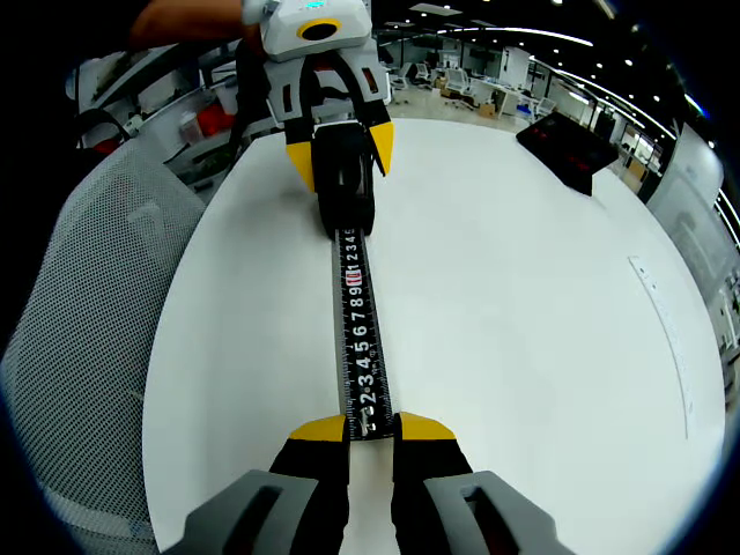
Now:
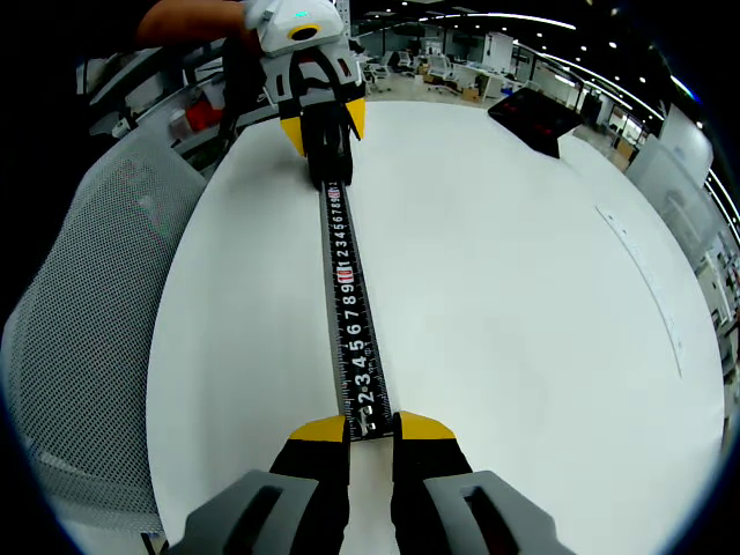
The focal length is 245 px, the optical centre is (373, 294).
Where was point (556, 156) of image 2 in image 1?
[588, 194]
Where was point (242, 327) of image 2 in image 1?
[240, 422]
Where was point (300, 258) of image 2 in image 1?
[305, 340]
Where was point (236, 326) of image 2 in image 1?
[233, 419]
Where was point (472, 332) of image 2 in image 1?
[500, 444]
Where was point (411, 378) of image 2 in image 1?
hidden
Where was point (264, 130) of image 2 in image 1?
[271, 147]
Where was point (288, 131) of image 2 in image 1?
[295, 159]
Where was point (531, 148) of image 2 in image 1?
[562, 182]
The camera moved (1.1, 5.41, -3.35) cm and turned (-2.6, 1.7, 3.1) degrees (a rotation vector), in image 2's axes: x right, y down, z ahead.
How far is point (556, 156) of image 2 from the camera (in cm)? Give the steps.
Same point in image 1: (588, 194)
Lens distortion: too large to triangulate
Depth ≈ 31.4 cm
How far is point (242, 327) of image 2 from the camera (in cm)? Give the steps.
Same point in image 1: (240, 422)
Lens distortion: too large to triangulate
Depth ≈ 15.4 cm
